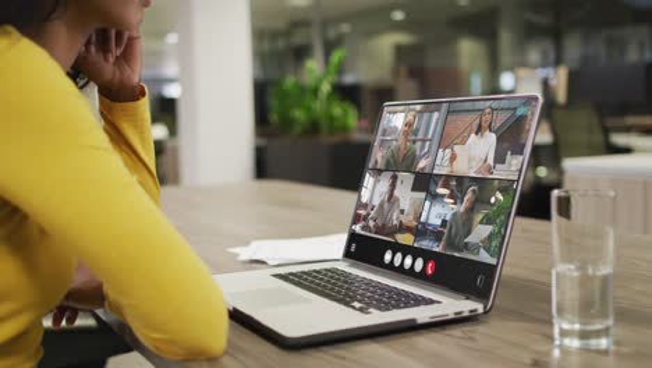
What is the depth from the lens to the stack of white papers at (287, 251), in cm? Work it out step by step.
Edges: (228, 251), (346, 241)
Real size across the line of sight ≈ 19.2 cm
Size in pixels = sqrt((346 - 228)^2 + (251 - 241)^2) = 118 px
Focal length ≈ 770 px
Distance = focal length * real size / size in pixels = 770 * 19.2 / 118 = 125.3 cm
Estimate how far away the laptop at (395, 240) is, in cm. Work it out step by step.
Edges: (216, 277), (512, 226)
Real size across the line of sight ≈ 35.3 cm
Size in pixels = sqrt((512 - 216)^2 + (277 - 226)^2) = 300 px
Distance = focal length * real size / size in pixels = 770 * 35.3 / 300 = 90.6 cm
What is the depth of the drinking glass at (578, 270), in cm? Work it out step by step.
Edges: (583, 189), (583, 348)
Real size across the line of sight ≈ 15.0 cm
Size in pixels = 348 - 189 = 159 px
Distance = focal length * real size / size in pixels = 770 * 15.0 / 159 = 72.6 cm
